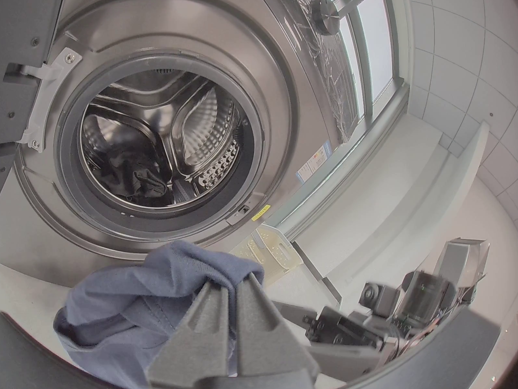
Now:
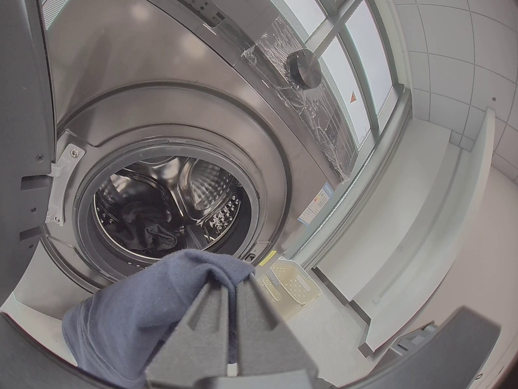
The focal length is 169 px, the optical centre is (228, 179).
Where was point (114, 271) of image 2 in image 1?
[96, 214]
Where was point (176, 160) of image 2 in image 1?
[171, 105]
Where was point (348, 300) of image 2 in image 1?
[322, 277]
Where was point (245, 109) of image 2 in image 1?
[263, 37]
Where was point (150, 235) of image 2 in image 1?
[138, 180]
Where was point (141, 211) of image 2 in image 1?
[129, 156]
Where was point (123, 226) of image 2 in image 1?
[109, 170]
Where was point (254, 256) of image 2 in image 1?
[248, 209]
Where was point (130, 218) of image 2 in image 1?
[117, 163]
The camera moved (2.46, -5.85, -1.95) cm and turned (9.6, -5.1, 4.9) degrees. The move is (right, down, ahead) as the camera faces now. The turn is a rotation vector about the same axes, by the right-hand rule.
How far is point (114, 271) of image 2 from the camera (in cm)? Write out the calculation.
Match in image 1: (96, 214)
Lens distortion: too large to triangulate
Depth ~ 25.4 cm
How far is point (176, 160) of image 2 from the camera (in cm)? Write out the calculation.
Match in image 1: (171, 105)
Lens distortion: too large to triangulate
Depth ~ 49.3 cm
